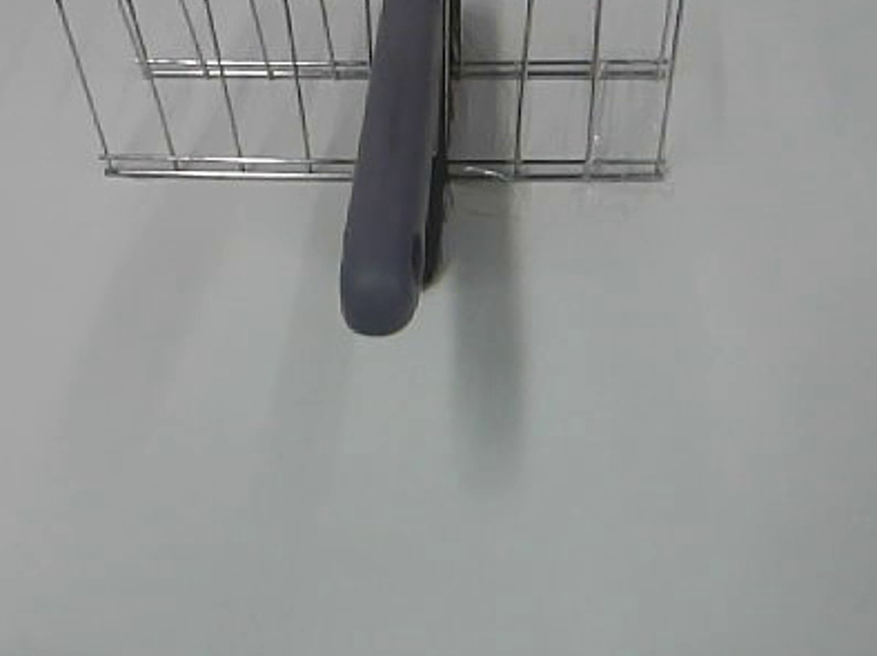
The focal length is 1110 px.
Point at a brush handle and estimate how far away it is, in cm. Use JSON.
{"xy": [381, 256], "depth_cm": 37.9}
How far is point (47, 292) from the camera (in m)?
0.56
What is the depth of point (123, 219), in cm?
58.0
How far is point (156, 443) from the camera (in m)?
0.51
